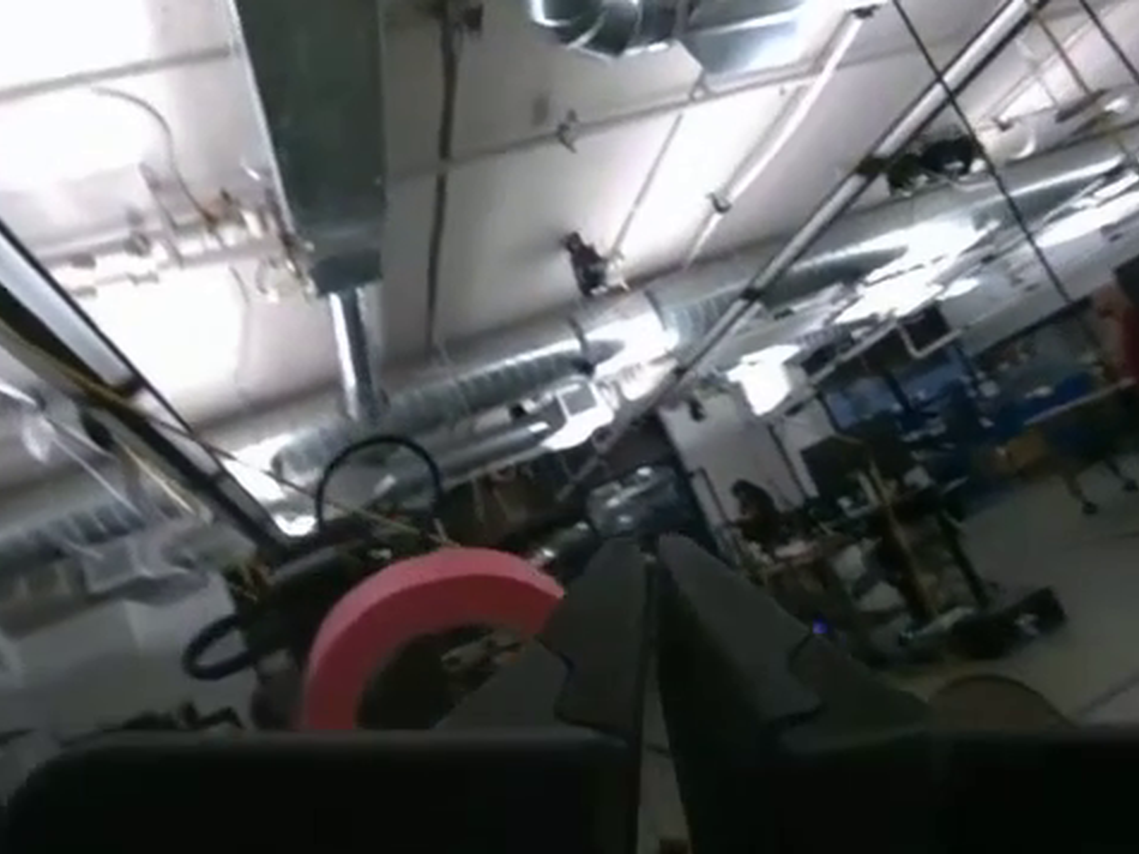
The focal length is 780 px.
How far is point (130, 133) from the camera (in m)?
2.401
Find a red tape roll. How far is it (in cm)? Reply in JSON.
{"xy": [452, 588], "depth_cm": 29.6}
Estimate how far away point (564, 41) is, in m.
2.249
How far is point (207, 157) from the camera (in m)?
2.616
